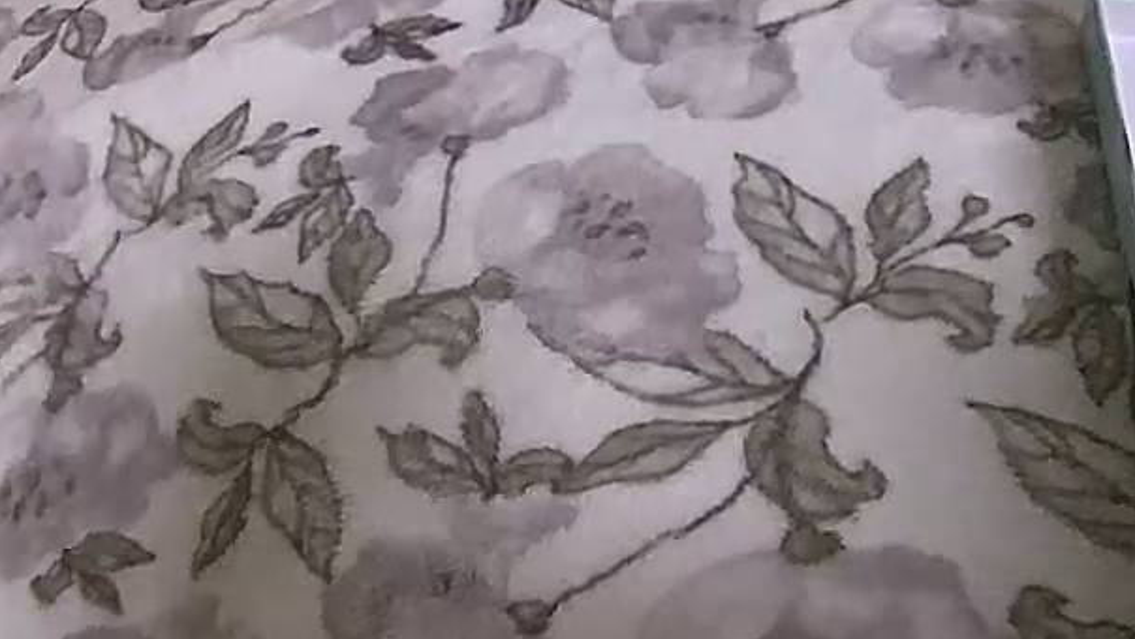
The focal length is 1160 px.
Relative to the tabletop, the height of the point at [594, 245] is 0.0 cm.
